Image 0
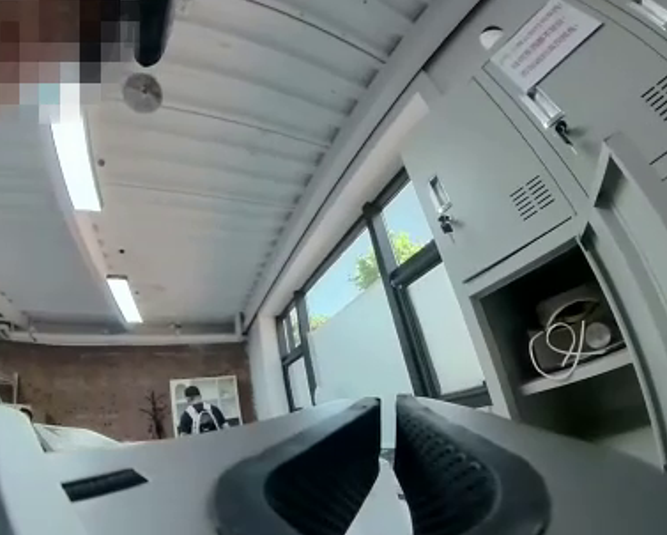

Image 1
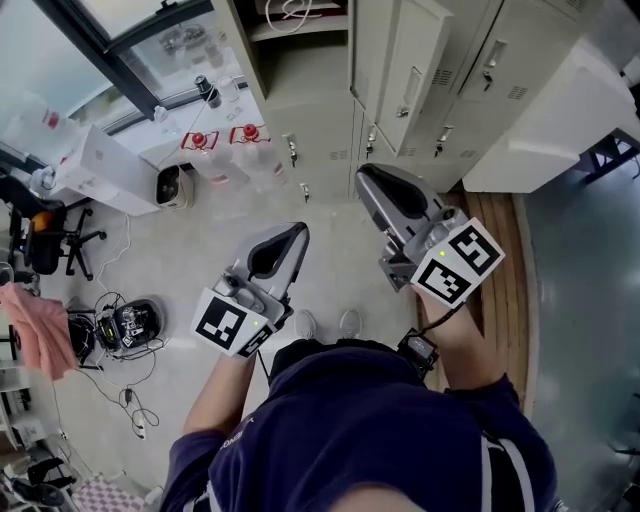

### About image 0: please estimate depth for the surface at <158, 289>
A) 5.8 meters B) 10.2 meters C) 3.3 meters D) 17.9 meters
C

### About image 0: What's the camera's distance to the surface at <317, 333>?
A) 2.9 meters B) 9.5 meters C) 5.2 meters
A

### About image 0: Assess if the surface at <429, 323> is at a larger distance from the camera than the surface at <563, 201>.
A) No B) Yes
B

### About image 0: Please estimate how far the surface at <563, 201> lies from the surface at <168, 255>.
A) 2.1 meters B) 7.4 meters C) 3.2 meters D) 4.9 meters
C

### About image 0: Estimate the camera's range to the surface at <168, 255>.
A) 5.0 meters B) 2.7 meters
B

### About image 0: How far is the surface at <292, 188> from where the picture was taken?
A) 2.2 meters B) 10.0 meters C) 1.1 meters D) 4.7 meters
A

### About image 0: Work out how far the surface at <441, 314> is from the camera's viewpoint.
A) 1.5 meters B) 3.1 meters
A

